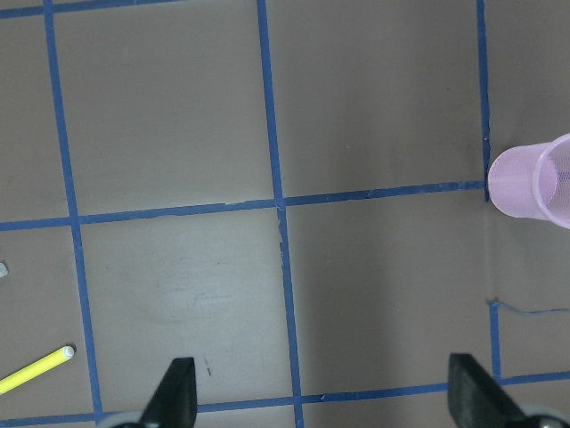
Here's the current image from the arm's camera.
At what distance from the camera does the yellow pen @ (35, 370) appear in cm? No need to be exact. Write numbers in words. Answer: Fifty centimetres
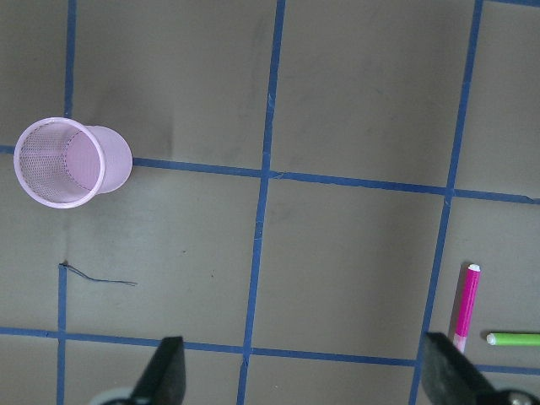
At what distance from the camera does the green pen @ (513, 338) appear in cm? No need to be exact. Write numbers in words. Answer: Fifty-one centimetres
